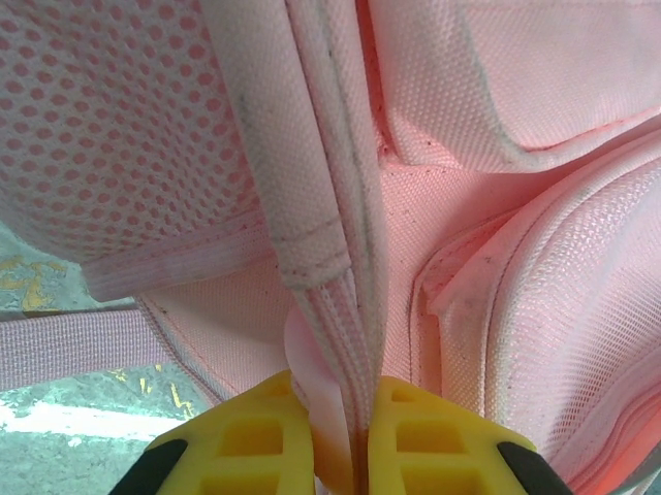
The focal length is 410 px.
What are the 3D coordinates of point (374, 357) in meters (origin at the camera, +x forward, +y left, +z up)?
(0.074, -0.007, -0.020)

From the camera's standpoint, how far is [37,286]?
15.0 cm

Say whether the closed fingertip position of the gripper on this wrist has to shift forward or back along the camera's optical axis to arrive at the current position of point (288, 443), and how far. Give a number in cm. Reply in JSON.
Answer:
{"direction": "back", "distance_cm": 2.9}

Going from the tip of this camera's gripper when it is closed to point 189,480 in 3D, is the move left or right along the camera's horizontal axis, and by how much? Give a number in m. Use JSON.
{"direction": "left", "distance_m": 0.021}

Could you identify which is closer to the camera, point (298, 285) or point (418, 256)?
point (298, 285)

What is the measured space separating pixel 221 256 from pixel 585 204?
4.07 inches

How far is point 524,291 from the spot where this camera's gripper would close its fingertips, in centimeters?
5.8

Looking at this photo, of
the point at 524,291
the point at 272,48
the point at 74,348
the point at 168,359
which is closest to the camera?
the point at 272,48

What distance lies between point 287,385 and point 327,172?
44 millimetres

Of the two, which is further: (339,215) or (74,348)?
(74,348)

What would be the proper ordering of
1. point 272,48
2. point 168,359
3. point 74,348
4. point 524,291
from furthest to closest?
point 168,359 > point 74,348 > point 524,291 > point 272,48

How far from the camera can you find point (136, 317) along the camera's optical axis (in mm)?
173

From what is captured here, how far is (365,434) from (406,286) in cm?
6.0

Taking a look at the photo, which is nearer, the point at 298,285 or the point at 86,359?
the point at 298,285

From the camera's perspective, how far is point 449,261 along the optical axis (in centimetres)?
12.4

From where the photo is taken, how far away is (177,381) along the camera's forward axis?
188mm

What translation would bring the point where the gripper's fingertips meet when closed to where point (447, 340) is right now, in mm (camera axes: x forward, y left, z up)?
(24, -31, 8)

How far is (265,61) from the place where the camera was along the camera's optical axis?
0.06 m

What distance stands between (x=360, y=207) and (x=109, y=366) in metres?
0.15

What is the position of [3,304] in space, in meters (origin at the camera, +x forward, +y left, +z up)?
(0.145, 0.120, -0.020)

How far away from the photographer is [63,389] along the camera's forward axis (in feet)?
0.53

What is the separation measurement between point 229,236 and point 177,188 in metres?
0.01

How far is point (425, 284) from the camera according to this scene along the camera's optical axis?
0.12m

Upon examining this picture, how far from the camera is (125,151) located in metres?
0.08

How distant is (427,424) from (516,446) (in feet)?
0.05

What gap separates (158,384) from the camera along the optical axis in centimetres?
18.3

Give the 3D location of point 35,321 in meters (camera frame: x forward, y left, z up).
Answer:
(0.151, 0.113, -0.028)
